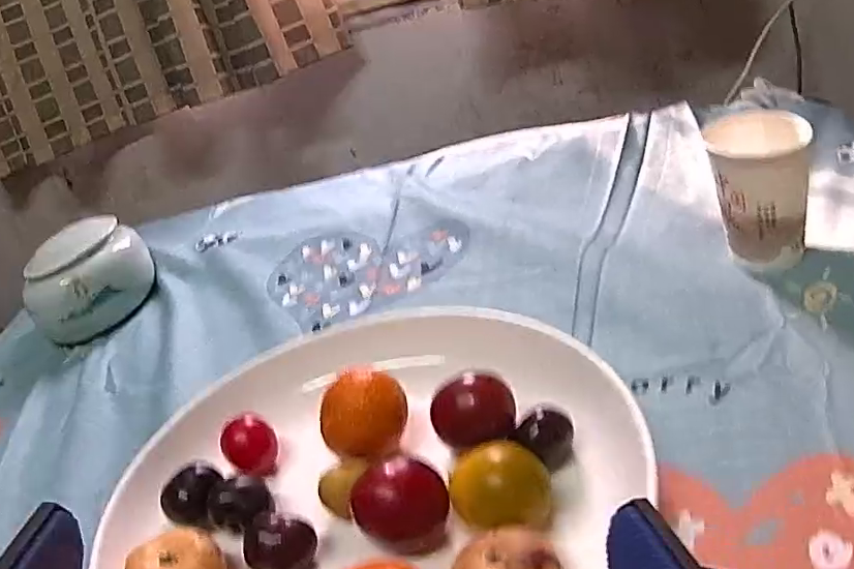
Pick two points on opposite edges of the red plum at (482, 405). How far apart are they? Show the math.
Physical size ≈ 3.9 cm
Opposite edges: (432, 421), (513, 396)
Size in the image = √((513 − 432)² + (421 − 396)²) = 85 px
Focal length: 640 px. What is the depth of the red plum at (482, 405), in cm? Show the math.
Depth = focal length × physical size ÷ size in the image = 640 × 3.9 ÷ 85 = 29.4 cm
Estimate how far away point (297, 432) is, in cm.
35.2
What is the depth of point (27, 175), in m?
1.318
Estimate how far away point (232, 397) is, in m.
0.363
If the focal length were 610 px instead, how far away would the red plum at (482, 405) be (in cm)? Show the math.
Depth = focal length × physical size ÷ size in the image = 610 × 3.9 ÷ 85 = 28.0 cm
